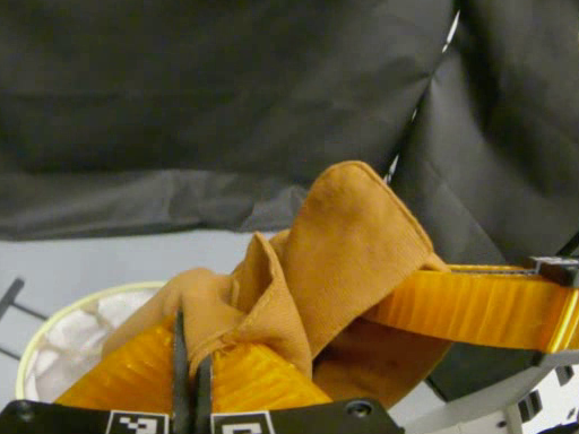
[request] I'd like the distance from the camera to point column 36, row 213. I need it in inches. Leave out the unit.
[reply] 34.0
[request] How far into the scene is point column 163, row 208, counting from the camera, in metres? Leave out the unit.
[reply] 1.038
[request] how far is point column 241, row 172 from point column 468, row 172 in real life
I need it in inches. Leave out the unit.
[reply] 25.7
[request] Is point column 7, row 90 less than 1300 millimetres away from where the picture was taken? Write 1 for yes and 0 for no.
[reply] 1
